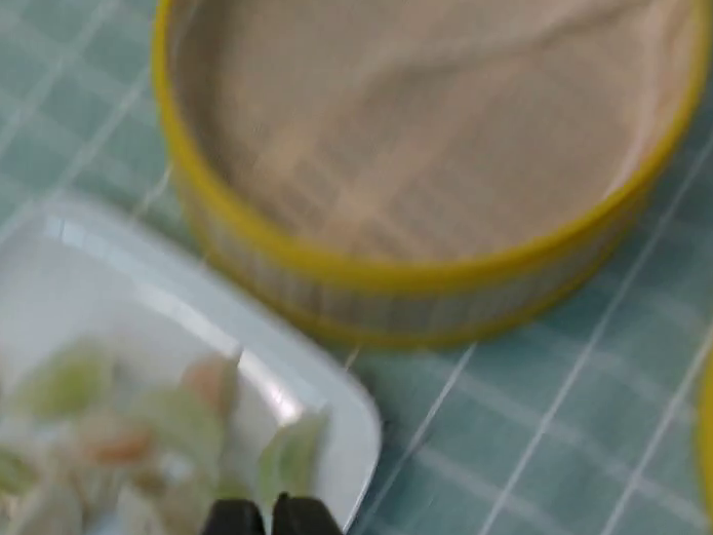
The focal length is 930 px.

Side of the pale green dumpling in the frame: left.
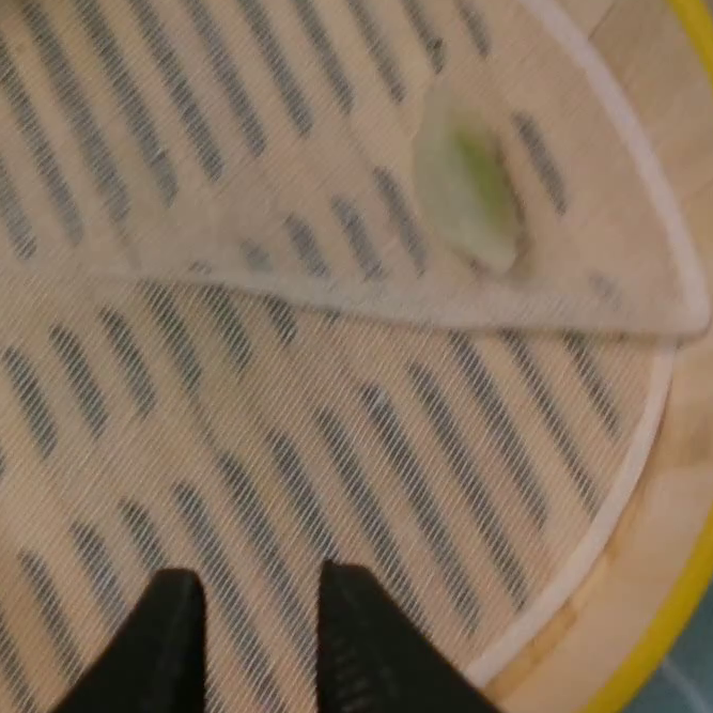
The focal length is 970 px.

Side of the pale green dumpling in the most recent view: right.
